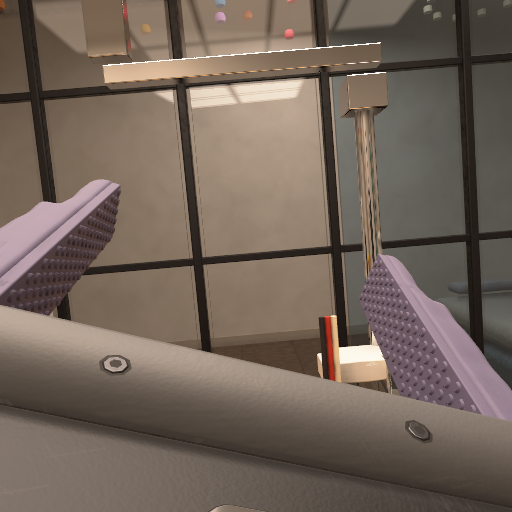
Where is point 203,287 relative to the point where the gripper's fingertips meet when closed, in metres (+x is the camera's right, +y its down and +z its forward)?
(-0.253, 0.159, 1.937)

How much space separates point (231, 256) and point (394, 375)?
198.3 cm

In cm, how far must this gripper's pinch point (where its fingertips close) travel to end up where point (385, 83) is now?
55.7

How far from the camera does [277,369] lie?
0.08m

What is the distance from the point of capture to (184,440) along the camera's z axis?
0.192ft

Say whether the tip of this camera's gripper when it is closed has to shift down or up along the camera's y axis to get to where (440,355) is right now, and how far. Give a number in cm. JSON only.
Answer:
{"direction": "down", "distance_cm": 3.3}

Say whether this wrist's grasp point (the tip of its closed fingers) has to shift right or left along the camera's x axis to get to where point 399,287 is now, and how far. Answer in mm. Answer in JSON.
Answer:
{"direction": "right", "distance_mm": 57}

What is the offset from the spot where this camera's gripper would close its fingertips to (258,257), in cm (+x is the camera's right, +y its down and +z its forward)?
(1.6, 1.2, 194.0)

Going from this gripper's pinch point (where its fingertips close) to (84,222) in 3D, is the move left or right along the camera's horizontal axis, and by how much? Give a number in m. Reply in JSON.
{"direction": "left", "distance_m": 0.050}

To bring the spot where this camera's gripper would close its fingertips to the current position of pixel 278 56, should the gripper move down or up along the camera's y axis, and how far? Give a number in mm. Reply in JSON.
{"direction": "up", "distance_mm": 294}

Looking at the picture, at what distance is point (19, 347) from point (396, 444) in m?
0.06

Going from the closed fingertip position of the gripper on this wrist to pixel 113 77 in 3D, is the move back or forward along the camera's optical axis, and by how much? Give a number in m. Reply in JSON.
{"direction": "forward", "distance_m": 0.462}

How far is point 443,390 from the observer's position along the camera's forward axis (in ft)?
0.39

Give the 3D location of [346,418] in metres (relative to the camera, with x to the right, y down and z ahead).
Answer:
(0.015, 0.026, 0.070)

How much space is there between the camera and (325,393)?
0.244 feet

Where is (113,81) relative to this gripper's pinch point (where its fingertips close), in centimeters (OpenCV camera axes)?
(-20.9, -25.6, 46.3)

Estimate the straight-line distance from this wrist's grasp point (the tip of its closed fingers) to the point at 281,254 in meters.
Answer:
1.95

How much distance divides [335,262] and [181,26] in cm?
305.9

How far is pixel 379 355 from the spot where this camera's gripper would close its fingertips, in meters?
0.52

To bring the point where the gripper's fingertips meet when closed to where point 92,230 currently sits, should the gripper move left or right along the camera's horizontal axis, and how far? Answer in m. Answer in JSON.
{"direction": "left", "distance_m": 0.052}
